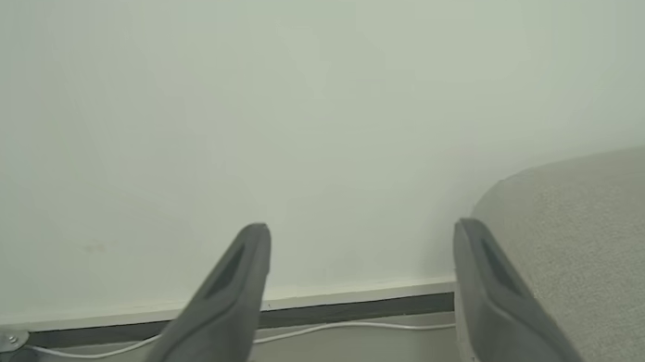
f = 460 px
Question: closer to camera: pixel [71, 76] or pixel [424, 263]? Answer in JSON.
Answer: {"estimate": "pixel [71, 76]"}

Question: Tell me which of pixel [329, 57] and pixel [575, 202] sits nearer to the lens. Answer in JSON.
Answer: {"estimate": "pixel [575, 202]"}

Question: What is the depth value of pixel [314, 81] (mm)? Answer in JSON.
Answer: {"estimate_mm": 586}

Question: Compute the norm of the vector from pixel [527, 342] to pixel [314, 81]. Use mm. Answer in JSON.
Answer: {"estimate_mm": 538}

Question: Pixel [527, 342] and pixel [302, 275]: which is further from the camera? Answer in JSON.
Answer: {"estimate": "pixel [302, 275]"}

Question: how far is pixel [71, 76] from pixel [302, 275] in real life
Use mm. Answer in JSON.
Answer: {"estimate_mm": 435}

